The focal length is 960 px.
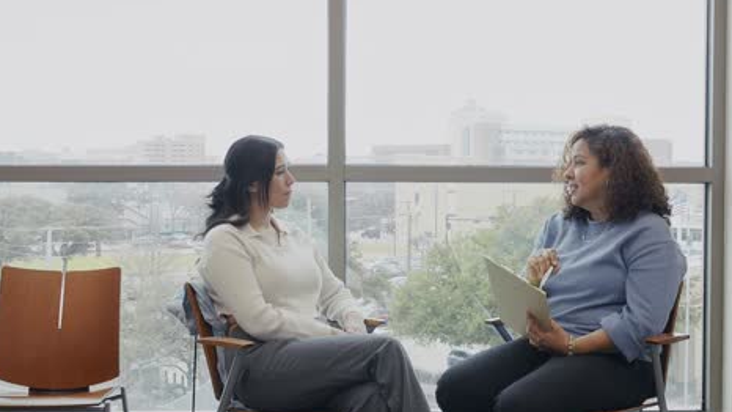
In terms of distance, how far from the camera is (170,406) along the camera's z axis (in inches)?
144

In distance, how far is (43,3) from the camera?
3.69 metres

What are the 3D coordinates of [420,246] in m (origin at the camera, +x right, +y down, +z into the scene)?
(0.21, 0.15, 3.66)

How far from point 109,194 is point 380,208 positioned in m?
1.02

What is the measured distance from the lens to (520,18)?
366cm

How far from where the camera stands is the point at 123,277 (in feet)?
12.0

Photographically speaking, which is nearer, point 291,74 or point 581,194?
point 581,194

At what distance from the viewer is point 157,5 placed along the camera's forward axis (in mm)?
3681

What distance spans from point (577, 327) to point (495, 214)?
79 centimetres

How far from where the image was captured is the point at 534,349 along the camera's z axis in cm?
307

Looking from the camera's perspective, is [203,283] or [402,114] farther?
[402,114]

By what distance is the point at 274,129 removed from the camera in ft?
12.0

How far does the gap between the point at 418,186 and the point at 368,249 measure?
31 centimetres

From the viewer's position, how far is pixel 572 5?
3.66 metres

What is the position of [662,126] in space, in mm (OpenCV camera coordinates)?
(1142, -306, 3650)

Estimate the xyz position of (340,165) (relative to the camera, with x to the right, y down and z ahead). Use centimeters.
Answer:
(-10, -15, 361)

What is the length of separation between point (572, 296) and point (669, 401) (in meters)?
0.98

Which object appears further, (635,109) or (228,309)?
(635,109)

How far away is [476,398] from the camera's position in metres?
2.91

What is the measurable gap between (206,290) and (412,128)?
1117 millimetres

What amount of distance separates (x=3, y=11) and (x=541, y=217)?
218 cm
